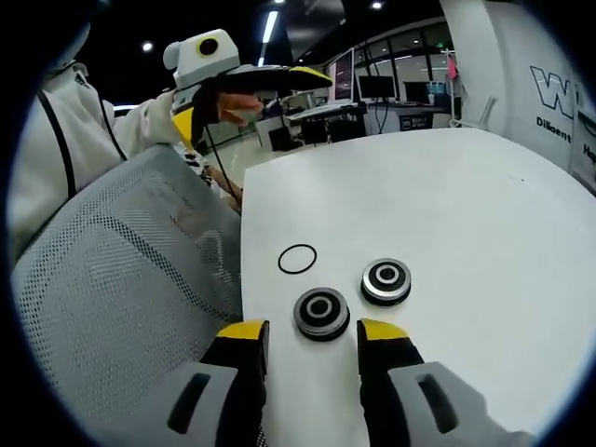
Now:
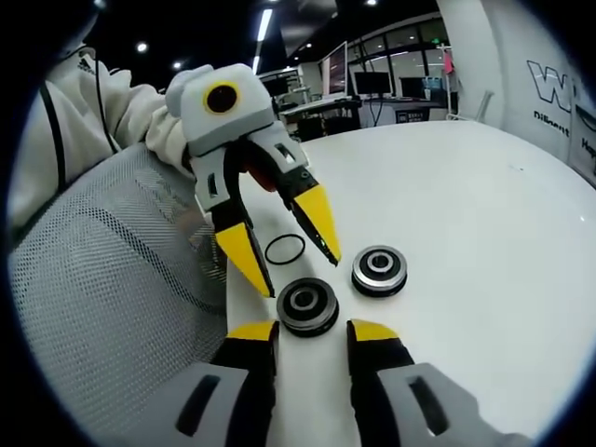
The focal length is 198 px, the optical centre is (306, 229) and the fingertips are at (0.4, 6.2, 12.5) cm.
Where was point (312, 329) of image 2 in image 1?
[327, 334]
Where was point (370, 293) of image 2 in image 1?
[377, 302]
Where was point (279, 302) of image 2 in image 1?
[296, 309]
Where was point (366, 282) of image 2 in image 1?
[374, 292]
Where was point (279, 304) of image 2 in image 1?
[296, 311]
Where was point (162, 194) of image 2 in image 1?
[171, 196]
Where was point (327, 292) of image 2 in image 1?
[339, 301]
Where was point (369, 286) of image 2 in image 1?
[377, 296]
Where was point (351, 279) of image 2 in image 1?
[360, 289]
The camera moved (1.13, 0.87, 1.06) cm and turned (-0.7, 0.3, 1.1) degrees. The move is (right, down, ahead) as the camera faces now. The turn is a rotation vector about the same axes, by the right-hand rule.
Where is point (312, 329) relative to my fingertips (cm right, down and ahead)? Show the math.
Same point in image 1: (327, 334)
Lens distortion: too large to triangulate
Depth ~ 11.7 cm
Right of the camera ~ 0.4 cm
Down from the camera ~ 6.5 cm
From the fingertips = (right, down, depth) - fingertips = (0.4, 6.5, 11.7) - (0.4, 6.2, 12.5) = (0.0, 0.3, -0.8) cm
Between the fingers? yes
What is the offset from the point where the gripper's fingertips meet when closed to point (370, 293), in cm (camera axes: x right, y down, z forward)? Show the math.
Same point in image 1: (377, 302)
Lens distortion: small
With the camera's turn undone = (377, 302) rotated by (0.7, -0.3, -1.1) degrees = (377, 298)
Shift in x = 377 - 370 = 7 px, too small to triangulate
Depth ~ 13.3 cm
Right of the camera ~ 4.6 cm
Down from the camera ~ 4.7 cm
From the fingertips = (right, down, depth) - fingertips = (4.6, 4.7, 13.3) - (0.4, 6.2, 12.5) = (4.2, -1.5, 0.8) cm
Between the fingers? maybe
